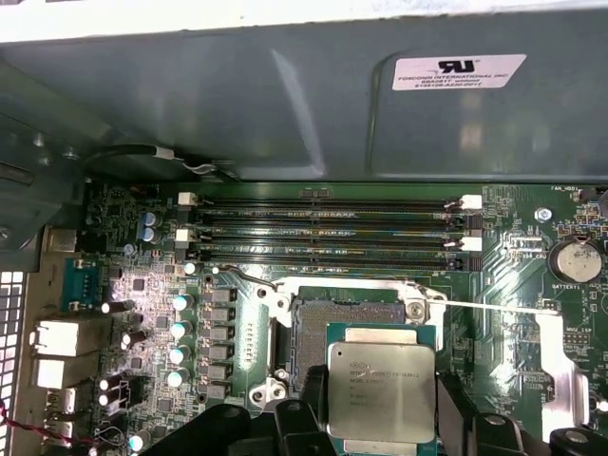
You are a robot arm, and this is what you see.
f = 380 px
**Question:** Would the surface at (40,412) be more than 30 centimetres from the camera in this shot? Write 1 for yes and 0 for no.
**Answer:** 0

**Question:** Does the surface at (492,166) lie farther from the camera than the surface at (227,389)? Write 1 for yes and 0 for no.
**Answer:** 0

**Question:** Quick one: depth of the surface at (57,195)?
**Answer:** Close to 17.8 centimetres.

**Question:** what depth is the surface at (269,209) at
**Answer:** Roughly 21.2 centimetres from the viewpoint.

